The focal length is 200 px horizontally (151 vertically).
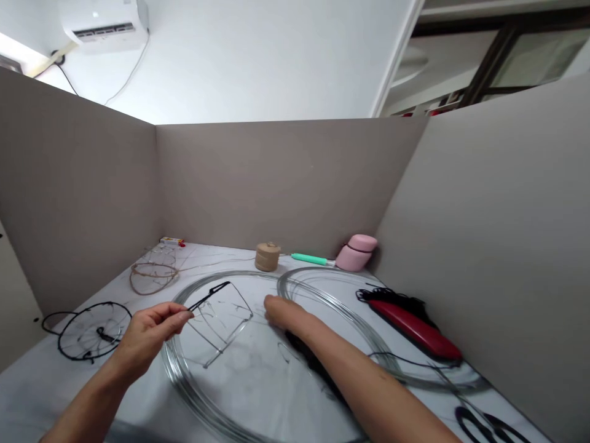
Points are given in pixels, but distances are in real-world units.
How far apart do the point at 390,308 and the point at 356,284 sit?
5.37 inches

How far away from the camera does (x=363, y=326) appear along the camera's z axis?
1.871ft

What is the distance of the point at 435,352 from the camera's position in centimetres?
53.8

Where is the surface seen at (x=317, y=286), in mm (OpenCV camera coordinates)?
(57, 257, 675)

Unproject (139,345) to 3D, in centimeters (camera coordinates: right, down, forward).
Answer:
(-16.7, 19.4, 17.8)

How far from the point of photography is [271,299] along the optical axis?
0.456m

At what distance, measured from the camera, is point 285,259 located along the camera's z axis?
824 millimetres

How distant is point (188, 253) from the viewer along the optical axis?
690mm

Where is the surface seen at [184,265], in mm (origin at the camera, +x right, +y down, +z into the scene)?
(-356, 208, 598)

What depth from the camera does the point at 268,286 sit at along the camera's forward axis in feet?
1.969

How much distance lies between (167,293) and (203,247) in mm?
340

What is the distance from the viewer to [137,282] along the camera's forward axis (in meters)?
0.445

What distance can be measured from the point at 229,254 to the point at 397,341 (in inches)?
19.94

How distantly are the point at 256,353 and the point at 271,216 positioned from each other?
0.789 metres

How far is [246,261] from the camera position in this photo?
0.722 meters

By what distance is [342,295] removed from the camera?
26.19 inches

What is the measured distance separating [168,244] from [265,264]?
418mm
